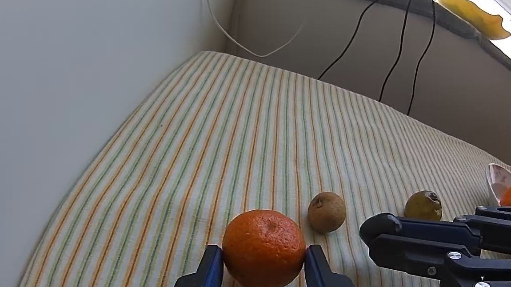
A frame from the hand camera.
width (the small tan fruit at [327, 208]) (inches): 1.0
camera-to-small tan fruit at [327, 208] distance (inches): 6.5
